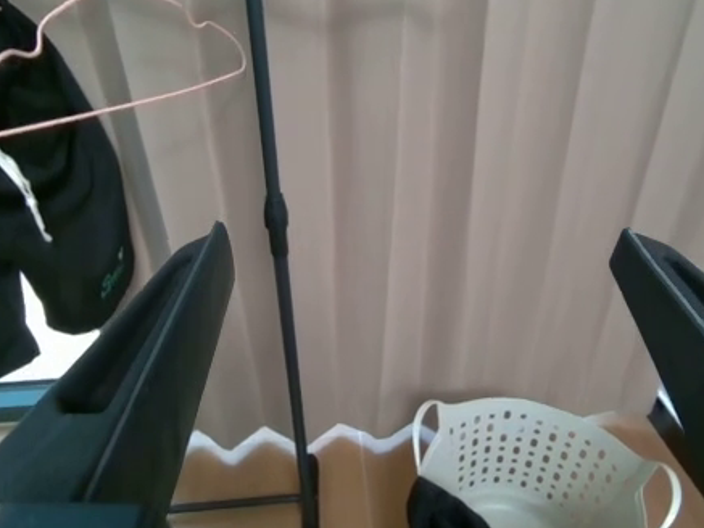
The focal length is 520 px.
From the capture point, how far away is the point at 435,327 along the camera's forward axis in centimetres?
124.3

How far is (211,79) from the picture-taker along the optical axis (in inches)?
36.28

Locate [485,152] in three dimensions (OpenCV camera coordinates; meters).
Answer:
(0.256, -0.213, 0.985)

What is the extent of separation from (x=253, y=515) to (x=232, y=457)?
0.611 feet

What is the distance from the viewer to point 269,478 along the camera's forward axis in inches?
52.25

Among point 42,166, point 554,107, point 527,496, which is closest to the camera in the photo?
point 42,166

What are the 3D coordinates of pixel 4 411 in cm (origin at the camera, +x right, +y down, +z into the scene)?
(-93.8, 39.9, 145.1)

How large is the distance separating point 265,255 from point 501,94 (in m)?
0.559

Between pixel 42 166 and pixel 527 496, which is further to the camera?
pixel 527 496

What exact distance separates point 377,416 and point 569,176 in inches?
29.78

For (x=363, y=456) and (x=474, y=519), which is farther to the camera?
(x=363, y=456)

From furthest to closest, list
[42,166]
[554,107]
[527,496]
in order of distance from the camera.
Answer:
1. [527,496]
2. [554,107]
3. [42,166]

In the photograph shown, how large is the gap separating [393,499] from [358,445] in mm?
190

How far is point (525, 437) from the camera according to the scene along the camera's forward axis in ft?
3.785

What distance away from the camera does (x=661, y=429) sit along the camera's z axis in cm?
139.4

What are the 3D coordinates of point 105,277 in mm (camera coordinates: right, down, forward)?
(-416, 24, 909)

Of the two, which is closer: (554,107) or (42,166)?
(42,166)

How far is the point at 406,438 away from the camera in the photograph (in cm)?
142.1

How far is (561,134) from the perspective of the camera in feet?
3.230

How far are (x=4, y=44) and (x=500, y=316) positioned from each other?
1.050 metres

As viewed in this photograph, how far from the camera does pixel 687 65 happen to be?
36.39 inches

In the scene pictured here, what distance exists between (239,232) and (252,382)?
43.5 cm

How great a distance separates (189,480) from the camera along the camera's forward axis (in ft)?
4.342
